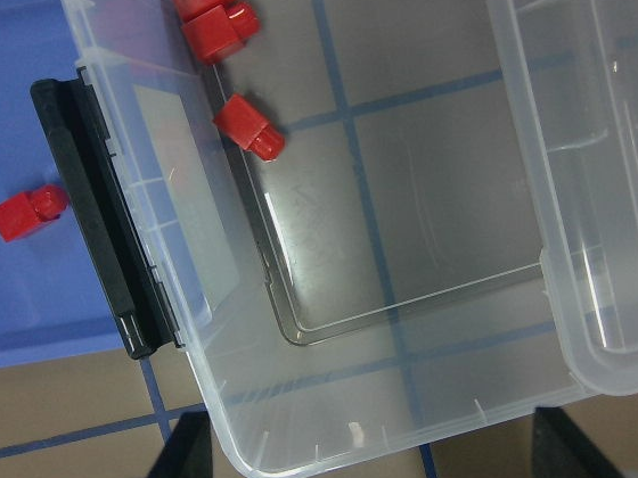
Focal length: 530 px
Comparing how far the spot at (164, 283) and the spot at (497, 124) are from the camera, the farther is the spot at (497, 124).
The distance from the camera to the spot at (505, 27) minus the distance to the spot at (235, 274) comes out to -5.1 inches.
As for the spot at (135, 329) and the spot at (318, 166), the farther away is the spot at (318, 166).
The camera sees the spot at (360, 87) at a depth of 17.9 inches.
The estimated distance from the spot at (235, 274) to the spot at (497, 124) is 10.2 inches.
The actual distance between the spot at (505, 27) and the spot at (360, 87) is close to 7.4 inches.
